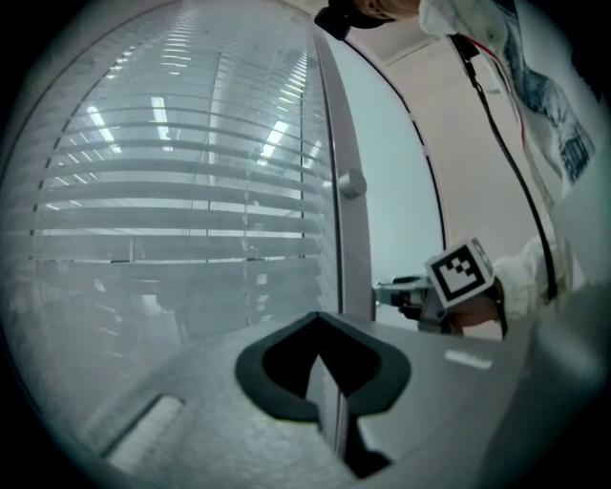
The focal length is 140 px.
The distance between the lens and the spot at pixel (323, 160) is 140 mm.
In the comparison between the spot at pixel (257, 231) and the small round knob at (351, 182), the closer to the camera is the spot at pixel (257, 231).
Of the spot at pixel (305, 159) and the spot at pixel (233, 294), the camera is farther from the spot at pixel (305, 159).
In this image, the depth of the spot at pixel (427, 145) is roughly 674 mm.
The spot at pixel (377, 139) is at a depth of 665 mm.
Measured from the camera, the spot at pixel (206, 171) is 84 mm away.
